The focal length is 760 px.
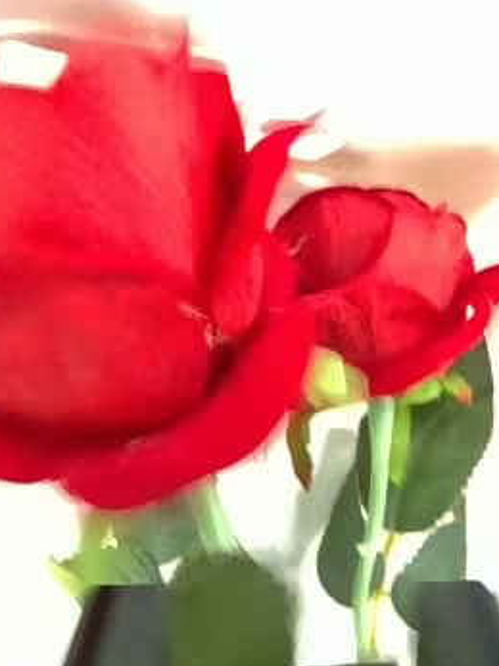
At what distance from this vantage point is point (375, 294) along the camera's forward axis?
20.3 cm

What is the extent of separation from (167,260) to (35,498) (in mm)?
112

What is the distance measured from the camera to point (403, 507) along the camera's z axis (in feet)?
0.803

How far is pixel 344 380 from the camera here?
0.209 metres

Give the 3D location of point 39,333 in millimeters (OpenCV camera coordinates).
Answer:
(-43, 0, 158)

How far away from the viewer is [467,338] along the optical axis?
0.210 meters

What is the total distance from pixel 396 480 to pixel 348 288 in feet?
0.246

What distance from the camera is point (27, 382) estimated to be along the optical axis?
0.158 metres

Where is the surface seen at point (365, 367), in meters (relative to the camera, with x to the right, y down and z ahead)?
(0.032, 0.009, 0.210)

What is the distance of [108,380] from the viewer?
0.528 ft

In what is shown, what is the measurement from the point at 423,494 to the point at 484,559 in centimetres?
4.2

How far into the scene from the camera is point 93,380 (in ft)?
0.526

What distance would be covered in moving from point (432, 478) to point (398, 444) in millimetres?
16

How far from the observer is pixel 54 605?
0.797ft

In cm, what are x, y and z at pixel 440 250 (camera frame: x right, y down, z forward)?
(5.7, -2.5, 22.1)

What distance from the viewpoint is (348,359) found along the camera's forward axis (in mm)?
208
